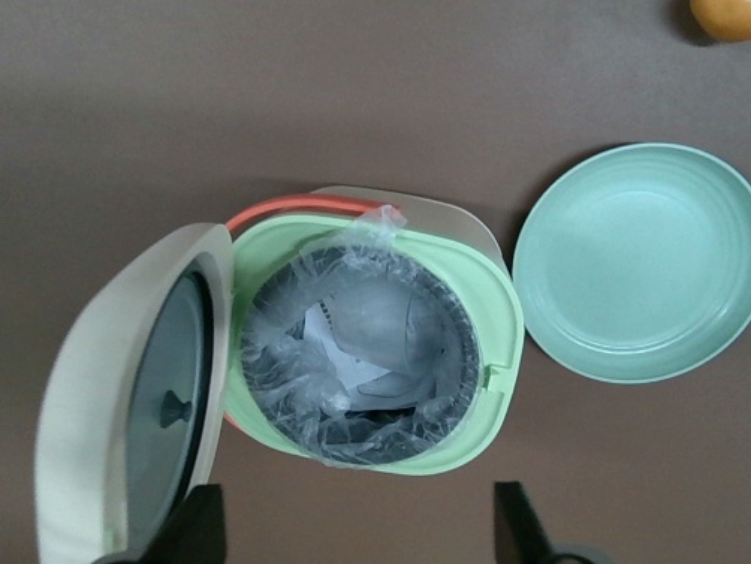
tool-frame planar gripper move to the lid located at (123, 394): 82 millimeters to the left, then 13 millimeters up
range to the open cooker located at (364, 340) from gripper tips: 182 millimeters
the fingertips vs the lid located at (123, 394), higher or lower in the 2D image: lower
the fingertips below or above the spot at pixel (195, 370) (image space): below
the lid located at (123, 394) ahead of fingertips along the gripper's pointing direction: 37 millimeters
